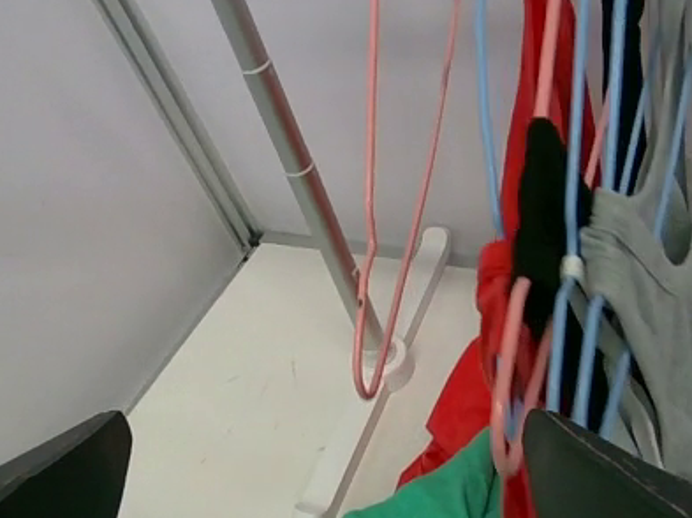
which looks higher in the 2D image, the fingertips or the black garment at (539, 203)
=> The black garment at (539, 203)
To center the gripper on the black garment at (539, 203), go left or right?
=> Right
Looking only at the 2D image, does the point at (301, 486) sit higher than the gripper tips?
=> No
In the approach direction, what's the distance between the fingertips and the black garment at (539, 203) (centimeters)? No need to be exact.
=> 12 centimeters
